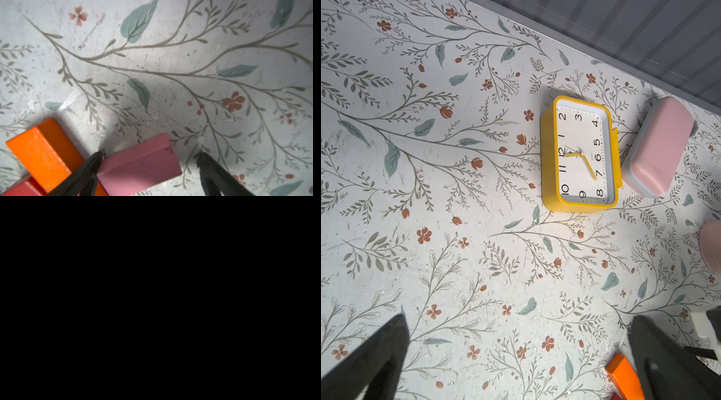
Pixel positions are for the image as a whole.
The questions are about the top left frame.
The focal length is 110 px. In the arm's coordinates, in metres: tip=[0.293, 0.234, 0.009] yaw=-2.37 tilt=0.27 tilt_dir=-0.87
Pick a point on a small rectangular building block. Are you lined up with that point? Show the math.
Small rectangular building block: pixel (139, 162)
Spot straight below the gripper: (152, 158)
Error right in the image: about -0.011 m
Error up in the image: about 0.008 m, after correcting for the viewing angle (in raw pixels, the point is below the landing spot)
Image right, in the arm's axes = (cos(yaw), sin(yaw)) = (cos(-2.37), sin(-2.37)) = (-0.717, -0.697)
Image up, in the arm's axes = (-sin(yaw), cos(yaw)) = (0.697, -0.717)
Move = error right * image right + error up * image up = -0.011 * (-0.717, -0.697) + 0.008 * (0.697, -0.717) = (0.013, 0.002) m
Target = tip + move = (0.293, 0.234) + (0.013, 0.002) = (0.306, 0.236) m
Distance to move = sqrt(0.013^2 + 0.002^2) = 0.013 m
Lined up (within 0.02 m)? 0.013 < 0.02, so yes
